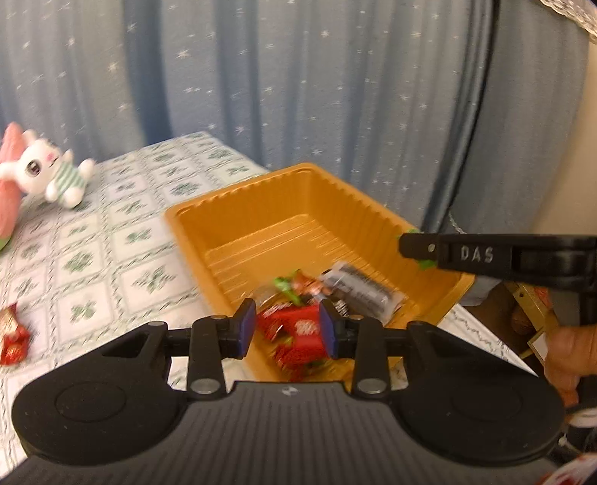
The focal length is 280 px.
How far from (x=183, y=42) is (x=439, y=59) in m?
0.878

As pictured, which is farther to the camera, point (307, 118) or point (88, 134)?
point (307, 118)

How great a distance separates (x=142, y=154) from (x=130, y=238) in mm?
343

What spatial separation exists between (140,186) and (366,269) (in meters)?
0.424

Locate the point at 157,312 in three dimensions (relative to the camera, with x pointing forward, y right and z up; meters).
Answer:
(0.276, -0.152, -0.077)

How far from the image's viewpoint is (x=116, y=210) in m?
0.409

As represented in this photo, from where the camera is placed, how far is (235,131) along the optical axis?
0.807 metres

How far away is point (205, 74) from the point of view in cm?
62.8

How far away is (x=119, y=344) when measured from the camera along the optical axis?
75 millimetres

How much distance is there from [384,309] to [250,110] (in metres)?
0.732

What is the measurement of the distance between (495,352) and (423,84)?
3.272ft

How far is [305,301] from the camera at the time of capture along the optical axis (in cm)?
27.6

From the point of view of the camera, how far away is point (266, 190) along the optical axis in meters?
0.371

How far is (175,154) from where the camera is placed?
1.893 feet

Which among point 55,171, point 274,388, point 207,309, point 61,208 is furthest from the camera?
point 61,208

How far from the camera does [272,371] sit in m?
0.176

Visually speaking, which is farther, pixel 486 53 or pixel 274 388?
pixel 486 53

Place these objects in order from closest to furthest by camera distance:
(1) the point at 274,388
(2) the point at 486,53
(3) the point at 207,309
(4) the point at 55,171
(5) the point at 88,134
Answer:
(1) the point at 274,388 → (3) the point at 207,309 → (4) the point at 55,171 → (5) the point at 88,134 → (2) the point at 486,53

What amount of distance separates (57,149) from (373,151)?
1057 millimetres

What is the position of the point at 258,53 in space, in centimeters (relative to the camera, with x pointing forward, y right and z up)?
(65.9, -10.6, 52.4)

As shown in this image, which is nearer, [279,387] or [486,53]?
[279,387]

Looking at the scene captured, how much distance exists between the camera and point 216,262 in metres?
0.339

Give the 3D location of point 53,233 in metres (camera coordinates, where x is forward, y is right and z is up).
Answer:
(0.357, -0.424, 0.013)
